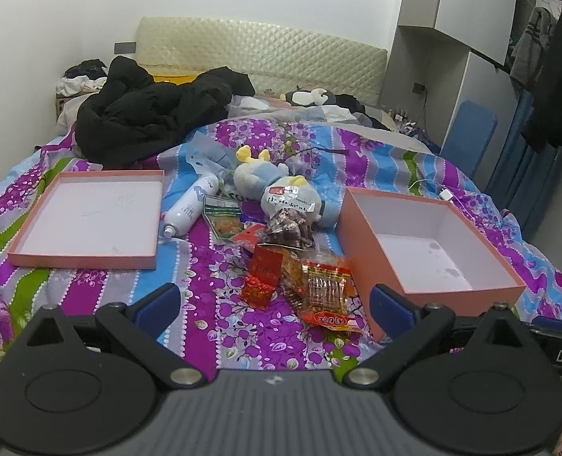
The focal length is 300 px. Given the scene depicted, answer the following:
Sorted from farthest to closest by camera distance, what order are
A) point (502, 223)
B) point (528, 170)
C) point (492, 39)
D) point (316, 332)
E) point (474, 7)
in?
1. point (528, 170)
2. point (492, 39)
3. point (474, 7)
4. point (502, 223)
5. point (316, 332)

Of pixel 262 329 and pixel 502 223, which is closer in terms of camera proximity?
pixel 262 329

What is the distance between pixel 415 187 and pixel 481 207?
0.283 metres

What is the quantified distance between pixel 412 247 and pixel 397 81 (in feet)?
6.257

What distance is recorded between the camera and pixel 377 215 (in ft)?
2.323

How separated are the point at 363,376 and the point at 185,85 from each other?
115.0cm

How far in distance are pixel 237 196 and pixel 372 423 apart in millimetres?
733

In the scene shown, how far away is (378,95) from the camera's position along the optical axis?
6.862 ft

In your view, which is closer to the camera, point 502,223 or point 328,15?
point 502,223

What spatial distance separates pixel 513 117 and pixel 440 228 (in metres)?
2.134

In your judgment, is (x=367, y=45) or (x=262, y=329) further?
(x=367, y=45)

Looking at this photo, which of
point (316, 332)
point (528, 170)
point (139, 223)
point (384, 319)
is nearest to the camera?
point (384, 319)

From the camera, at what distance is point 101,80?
147.3cm

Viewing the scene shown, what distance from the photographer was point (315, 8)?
173.7 cm

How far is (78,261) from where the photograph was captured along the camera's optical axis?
445 mm

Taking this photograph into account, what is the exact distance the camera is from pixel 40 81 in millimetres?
1157

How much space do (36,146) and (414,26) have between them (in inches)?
101.51

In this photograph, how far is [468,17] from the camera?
4.471 ft

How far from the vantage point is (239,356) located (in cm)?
38.9

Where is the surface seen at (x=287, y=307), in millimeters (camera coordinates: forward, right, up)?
(493, 12, -133)

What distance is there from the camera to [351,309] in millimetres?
499

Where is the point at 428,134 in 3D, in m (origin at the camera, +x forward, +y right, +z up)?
(2.091, 1.165, 0.725)

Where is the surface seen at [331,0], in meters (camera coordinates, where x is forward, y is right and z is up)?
(1.705, 0.378, 1.648)
